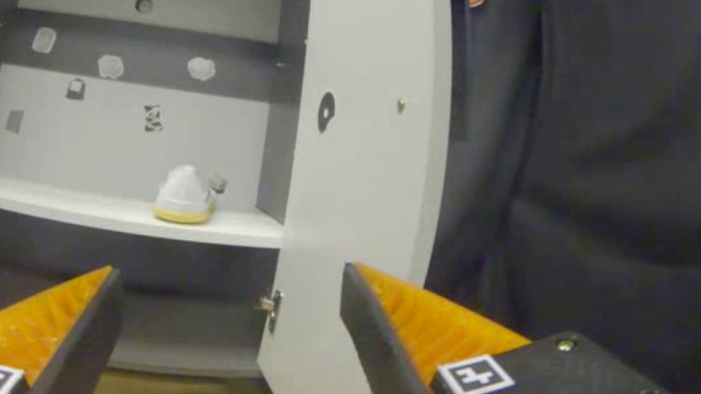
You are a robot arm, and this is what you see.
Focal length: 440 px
sensor-to-point 489,65 distance ... 110 cm
closer to camera (point 470,5 vs point 246,337) ... Point 246,337
estimated depth of point 522,21 ... 110 cm
3D dist point 246,337 to point 306,161 ... 32 cm
range to point 56,382 ... 7 cm
point 437,55 camera distance ... 24 cm
spatial distance point 437,55 to point 56,382 ... 26 cm
depth to point 306,161 ... 44 cm
